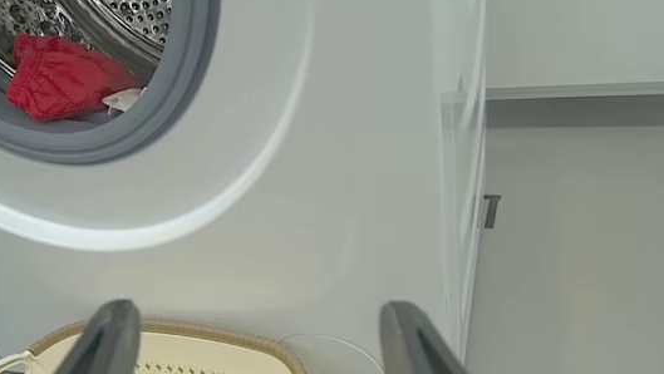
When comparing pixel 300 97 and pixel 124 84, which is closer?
pixel 300 97

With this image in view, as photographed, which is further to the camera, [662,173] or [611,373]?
[662,173]

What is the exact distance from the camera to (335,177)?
41.6 centimetres

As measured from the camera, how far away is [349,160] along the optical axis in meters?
0.407

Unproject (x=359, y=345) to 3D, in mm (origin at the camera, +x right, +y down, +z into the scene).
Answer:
(23, 127, 488)

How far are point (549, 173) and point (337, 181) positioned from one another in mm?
598

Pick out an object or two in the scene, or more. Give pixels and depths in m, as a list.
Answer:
- washing machine (310, 137): 0.406 m
- clothes (59, 77): 0.521 m

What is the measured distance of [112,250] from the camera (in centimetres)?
49.5

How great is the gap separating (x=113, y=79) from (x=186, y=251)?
17.7cm

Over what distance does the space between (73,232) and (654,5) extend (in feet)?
2.572

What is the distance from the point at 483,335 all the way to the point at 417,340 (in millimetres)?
582

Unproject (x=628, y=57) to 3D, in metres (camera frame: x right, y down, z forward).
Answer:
(0.392, -0.167, 0.937)

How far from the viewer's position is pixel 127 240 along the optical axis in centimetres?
49.3

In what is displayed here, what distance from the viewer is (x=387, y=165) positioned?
1.326 feet

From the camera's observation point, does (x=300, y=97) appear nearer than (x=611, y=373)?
Yes

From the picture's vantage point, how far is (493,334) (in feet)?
2.142

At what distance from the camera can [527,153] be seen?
991mm

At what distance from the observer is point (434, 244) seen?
1.399 ft
